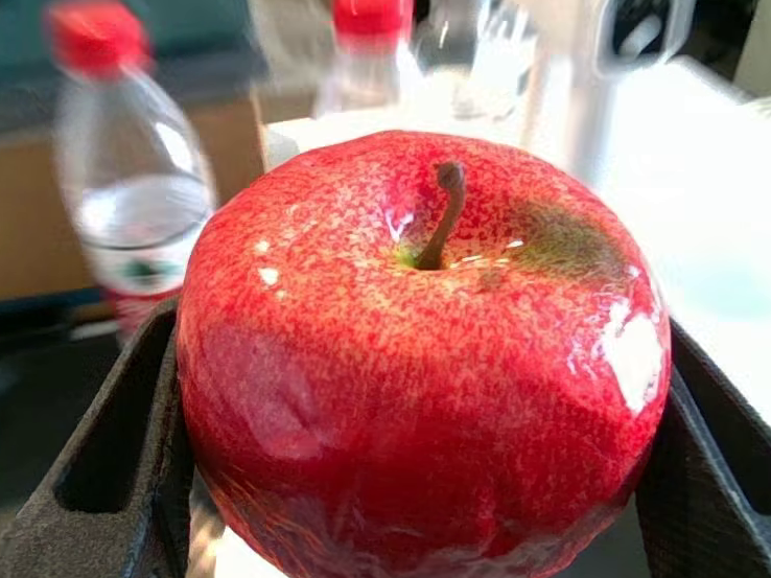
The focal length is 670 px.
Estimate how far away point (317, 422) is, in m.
0.071
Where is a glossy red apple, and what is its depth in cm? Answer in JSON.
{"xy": [414, 394], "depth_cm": 6.9}
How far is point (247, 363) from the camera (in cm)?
7.5
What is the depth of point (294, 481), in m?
0.075
